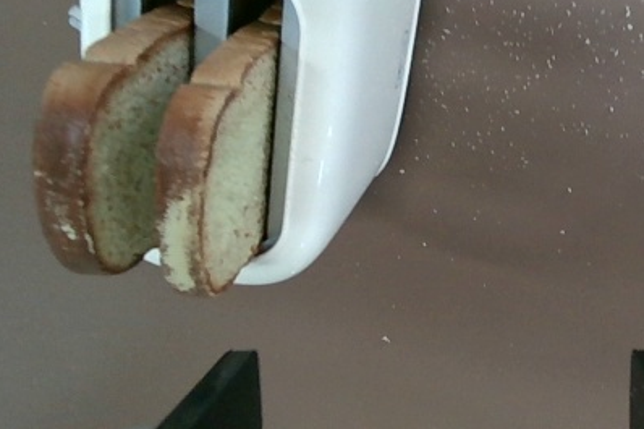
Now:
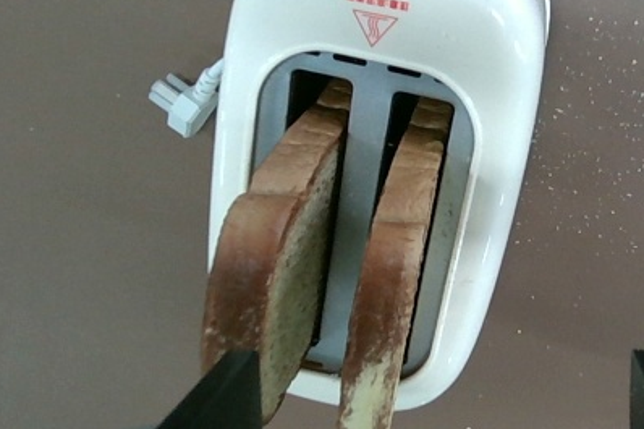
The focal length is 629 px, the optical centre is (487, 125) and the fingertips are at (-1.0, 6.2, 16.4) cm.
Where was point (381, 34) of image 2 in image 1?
out of view
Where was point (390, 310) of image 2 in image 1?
[187, 153]
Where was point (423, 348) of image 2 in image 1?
[277, 224]
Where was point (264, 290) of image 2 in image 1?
[83, 139]
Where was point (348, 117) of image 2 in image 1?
[194, 10]
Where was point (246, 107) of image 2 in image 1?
[101, 1]
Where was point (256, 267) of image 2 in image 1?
[74, 118]
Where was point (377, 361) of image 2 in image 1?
[179, 199]
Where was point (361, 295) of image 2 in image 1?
[163, 140]
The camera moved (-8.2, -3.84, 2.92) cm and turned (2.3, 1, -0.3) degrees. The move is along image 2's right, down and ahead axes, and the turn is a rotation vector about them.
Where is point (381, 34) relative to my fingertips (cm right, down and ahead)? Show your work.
Match in image 1: out of view, so can't triangulate
Depth ~ 23.5 cm
Right of the camera = (x - centre x) * depth / focal length = (381 - 487) * 23.5 / 629 = -4.0 cm
Down from the camera = (y - centre y) * depth / focal length = (34 - 125) * 23.5 / 629 = -3.4 cm
From the fingertips = (right, down, depth) - fingertips = (-4.0, -3.4, 23.5) - (-1.0, 6.2, 16.4) = (-3.0, -9.6, 7.1) cm
Would the fingertips close on that exact spot? no
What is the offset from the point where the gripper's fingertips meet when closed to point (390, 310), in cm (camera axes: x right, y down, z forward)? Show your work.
Match in image 1: (187, 153)
Lens distortion: small
Corrected for the turn = (187, 153) rotated by (-2.3, -1, 0.3) degrees = (172, 177)
Shift in x = 172 - 390 = -218 px
Pixels from centre = 172 - 487 = -315 px
Depth = (focal length * move right - pixels from centre * move ahead) / shift = (629 * (-8.2) - (-315) * 2.92) / (-218) = (-5157.8 - (-919.8)) / (-218) = -4238 / (-218) = 19.4 cm
Right of the camera = (x - centre x) * depth / focal length = (390 - 487) * 19.4 / 629 = -3.0 cm
Down from the camera = (y - centre y) * depth / focal length = (310 - 125) * 19.4 / 629 = 5.7 cm
From the fingertips = (right, down, depth) - fingertips = (-3.0, 5.7, 19.4) - (-1.0, 6.2, 16.4) = (-2.0, -0.5, 3.0) cm
Would the fingertips close on that exact spot? no
